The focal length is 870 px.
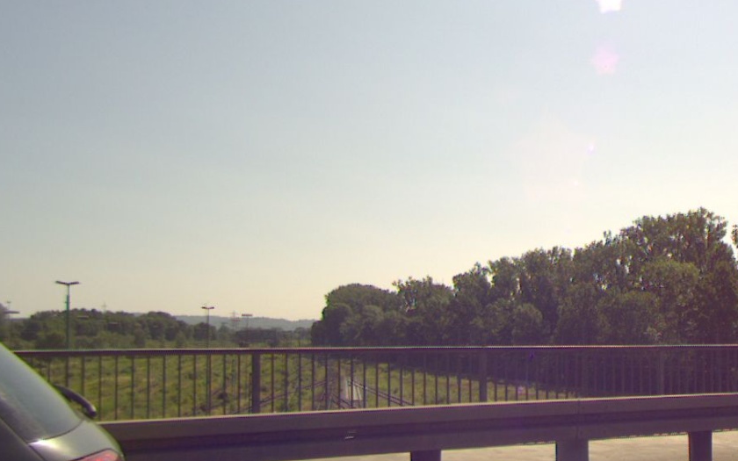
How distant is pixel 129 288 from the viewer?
2.77 meters

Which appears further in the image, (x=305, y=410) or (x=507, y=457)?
(x=507, y=457)

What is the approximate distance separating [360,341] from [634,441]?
9.89 ft

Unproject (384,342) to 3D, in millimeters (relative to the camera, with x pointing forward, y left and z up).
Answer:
(9261, -171, -1135)

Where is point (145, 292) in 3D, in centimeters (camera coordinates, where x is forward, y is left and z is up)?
(279, 66, -19)

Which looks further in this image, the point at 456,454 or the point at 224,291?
the point at 456,454

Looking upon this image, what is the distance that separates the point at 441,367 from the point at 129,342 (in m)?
6.98

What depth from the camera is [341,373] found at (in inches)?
110

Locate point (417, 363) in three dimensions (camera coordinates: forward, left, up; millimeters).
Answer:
(9393, -534, -1382)

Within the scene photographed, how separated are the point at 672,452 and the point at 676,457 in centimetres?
15

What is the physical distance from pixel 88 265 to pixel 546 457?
5633mm

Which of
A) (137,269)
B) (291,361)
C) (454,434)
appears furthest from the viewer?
(454,434)

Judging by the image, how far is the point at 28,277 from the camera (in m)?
2.59

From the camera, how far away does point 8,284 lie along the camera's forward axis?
2.63m

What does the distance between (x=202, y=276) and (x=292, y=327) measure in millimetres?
309

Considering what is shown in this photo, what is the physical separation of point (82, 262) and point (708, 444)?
6.92m

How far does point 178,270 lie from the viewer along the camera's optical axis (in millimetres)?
3100

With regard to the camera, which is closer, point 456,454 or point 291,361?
point 291,361

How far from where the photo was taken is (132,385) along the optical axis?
2.59m

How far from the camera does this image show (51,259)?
2.96m

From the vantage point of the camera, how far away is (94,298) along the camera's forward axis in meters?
2.67

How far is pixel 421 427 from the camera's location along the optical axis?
6.16 m

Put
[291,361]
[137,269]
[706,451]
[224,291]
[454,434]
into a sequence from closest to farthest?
[224,291]
[291,361]
[137,269]
[454,434]
[706,451]
